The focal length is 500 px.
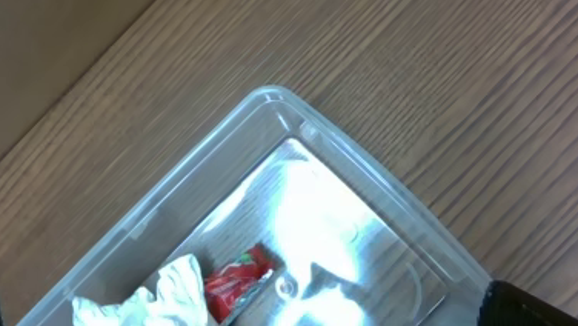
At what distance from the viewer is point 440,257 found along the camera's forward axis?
1.154ft

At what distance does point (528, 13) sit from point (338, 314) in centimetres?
25.8

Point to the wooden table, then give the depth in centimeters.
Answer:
(520, 33), 37.5 centimeters

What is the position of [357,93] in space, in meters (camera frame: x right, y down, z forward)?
(0.051, -0.054, 0.387)

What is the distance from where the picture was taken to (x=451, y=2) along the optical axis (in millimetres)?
385

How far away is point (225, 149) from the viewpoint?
0.325m

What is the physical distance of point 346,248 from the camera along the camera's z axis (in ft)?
1.221

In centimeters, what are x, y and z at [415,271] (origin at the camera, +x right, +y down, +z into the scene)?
(8.6, 7.4, 36.3)

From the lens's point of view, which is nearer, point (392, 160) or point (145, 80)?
point (392, 160)

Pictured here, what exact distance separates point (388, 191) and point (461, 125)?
0.250 feet

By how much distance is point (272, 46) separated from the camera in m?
0.403

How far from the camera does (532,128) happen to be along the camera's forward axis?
0.365 m

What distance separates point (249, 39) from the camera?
40.7 centimetres

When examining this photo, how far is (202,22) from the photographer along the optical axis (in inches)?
16.37

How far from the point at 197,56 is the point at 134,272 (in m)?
0.183

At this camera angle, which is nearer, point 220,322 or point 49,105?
point 220,322

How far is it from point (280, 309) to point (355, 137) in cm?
13.8
